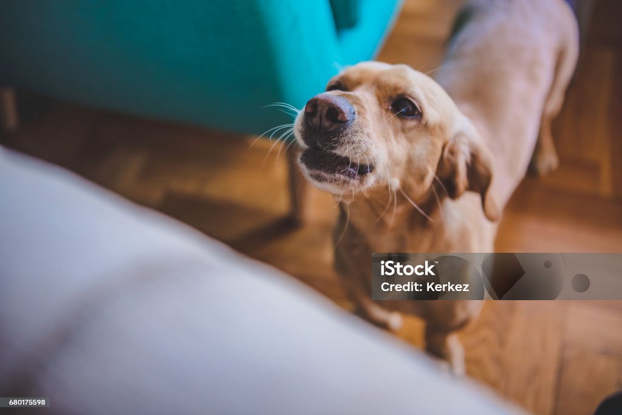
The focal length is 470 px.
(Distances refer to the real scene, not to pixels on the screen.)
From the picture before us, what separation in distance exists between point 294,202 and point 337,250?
236mm

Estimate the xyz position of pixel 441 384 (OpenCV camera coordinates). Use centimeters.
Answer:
(8, 10, 28)

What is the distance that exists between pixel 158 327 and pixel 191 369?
0.03 metres

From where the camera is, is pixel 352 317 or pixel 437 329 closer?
pixel 352 317

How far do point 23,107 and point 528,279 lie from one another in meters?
1.00

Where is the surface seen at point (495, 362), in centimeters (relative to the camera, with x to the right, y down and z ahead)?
(24, 20, 61)

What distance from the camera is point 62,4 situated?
55 centimetres

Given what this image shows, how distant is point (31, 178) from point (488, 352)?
548mm

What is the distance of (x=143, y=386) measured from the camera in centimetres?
26

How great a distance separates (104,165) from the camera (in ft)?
3.00

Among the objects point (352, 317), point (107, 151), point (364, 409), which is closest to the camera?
point (364, 409)

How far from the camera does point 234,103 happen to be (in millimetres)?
554

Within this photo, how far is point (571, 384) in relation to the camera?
503 mm

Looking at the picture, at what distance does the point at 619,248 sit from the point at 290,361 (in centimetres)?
35

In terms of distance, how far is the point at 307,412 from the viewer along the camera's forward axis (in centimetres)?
25

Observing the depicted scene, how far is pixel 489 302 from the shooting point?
0.52m

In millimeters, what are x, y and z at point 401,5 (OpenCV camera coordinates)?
(120, -267, 627)

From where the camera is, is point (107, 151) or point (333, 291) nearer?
point (333, 291)

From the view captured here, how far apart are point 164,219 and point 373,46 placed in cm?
30

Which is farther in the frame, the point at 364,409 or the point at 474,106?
the point at 474,106

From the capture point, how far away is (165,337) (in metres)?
0.28

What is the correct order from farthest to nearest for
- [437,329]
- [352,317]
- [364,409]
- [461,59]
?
[437,329] > [461,59] > [352,317] > [364,409]

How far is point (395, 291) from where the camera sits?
470 millimetres
